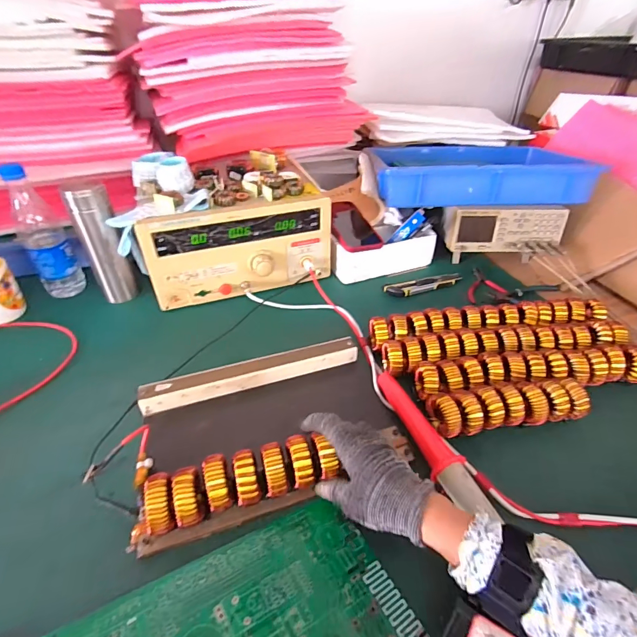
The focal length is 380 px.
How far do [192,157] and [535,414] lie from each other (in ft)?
2.41

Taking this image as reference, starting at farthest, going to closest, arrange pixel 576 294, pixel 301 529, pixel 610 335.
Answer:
pixel 576 294
pixel 610 335
pixel 301 529

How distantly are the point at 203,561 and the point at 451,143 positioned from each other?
3.111 ft

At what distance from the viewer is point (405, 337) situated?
1.813 feet

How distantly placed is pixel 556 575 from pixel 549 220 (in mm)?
620

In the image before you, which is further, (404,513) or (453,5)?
(453,5)

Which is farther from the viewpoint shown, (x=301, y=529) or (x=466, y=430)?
(x=466, y=430)

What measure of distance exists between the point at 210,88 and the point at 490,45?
37.08 inches

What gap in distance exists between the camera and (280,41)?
28.16 inches

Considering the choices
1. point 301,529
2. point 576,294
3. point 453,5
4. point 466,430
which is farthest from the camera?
point 453,5

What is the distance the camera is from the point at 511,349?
1.770 ft

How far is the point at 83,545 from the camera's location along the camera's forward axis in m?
0.38

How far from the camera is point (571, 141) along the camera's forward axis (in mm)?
931

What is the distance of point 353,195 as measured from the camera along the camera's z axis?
0.82 meters

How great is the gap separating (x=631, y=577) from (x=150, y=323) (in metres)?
0.73

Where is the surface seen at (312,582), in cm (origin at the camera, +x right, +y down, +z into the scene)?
(-0.5, 23.1, 33.8)

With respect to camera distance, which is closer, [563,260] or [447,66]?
[563,260]

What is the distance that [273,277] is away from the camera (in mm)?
699

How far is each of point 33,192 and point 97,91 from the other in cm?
23.3

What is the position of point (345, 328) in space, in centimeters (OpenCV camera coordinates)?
(4.5, 1.6, 61.7)

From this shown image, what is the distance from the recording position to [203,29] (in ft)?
2.18

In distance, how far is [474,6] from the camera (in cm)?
106.9

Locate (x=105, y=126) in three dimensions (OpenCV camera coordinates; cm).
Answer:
(-42.7, -38.6, 76.4)
